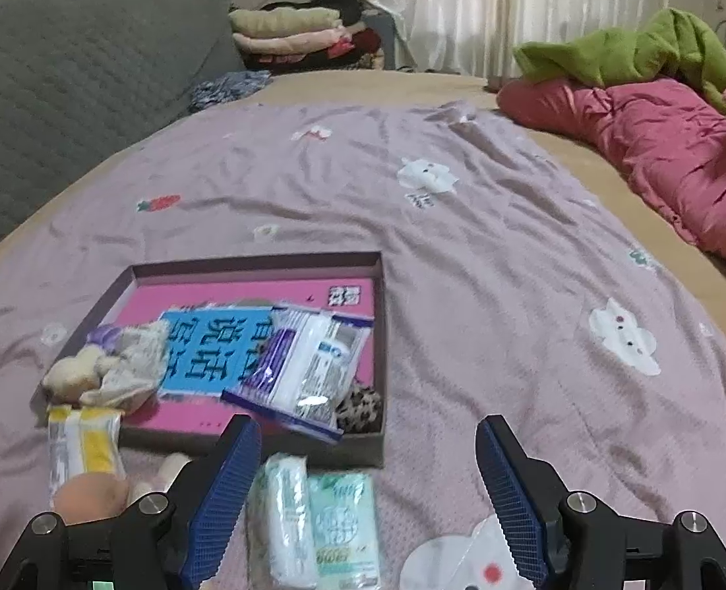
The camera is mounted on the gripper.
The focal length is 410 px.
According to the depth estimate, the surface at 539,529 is 2.6 inches from the camera.
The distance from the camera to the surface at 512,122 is 37.5 inches.
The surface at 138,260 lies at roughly 19.0 inches from the camera.
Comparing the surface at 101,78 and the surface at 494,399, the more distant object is the surface at 101,78.
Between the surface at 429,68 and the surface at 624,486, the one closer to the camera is the surface at 624,486.
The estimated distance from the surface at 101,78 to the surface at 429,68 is 87.7 inches.
